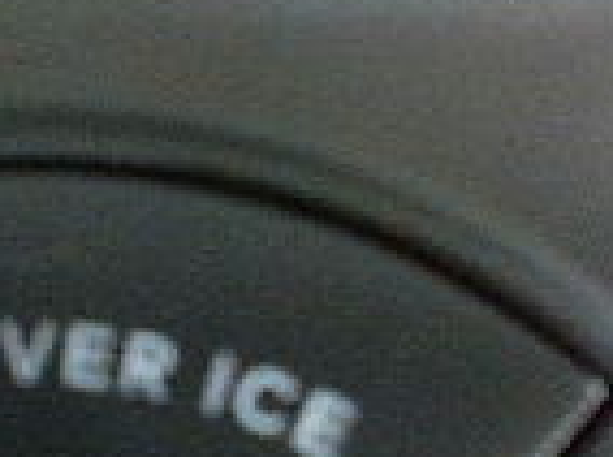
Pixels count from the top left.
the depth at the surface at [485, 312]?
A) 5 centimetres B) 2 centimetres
A) 5 centimetres
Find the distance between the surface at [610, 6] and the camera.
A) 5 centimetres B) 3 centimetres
A) 5 centimetres
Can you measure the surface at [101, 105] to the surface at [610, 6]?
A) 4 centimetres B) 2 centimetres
B) 2 centimetres
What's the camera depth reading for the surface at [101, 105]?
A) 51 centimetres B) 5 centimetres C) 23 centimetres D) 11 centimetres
B) 5 centimetres
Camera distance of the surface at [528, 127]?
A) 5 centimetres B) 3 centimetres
A) 5 centimetres
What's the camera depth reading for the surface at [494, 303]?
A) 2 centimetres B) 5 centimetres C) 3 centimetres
B) 5 centimetres
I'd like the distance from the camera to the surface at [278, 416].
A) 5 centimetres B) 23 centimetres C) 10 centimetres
A) 5 centimetres
